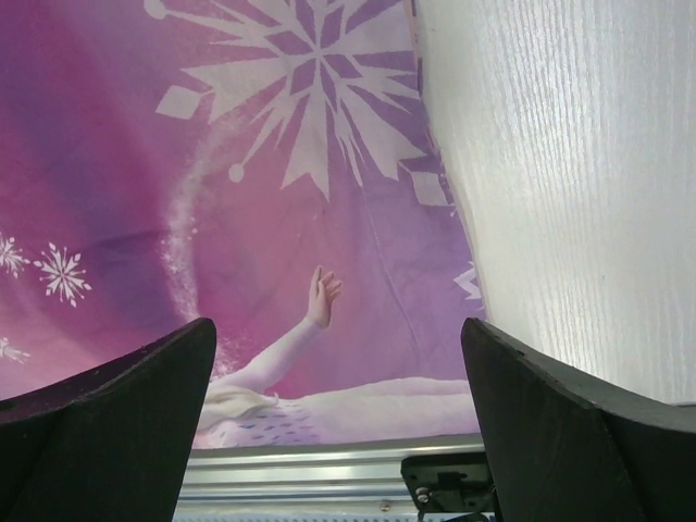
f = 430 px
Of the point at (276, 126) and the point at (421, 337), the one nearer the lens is the point at (276, 126).
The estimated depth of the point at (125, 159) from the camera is 238 mm.
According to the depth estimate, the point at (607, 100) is 186 mm from the camera.
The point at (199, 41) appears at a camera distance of 198 mm.
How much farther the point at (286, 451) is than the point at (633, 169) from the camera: 180 mm.
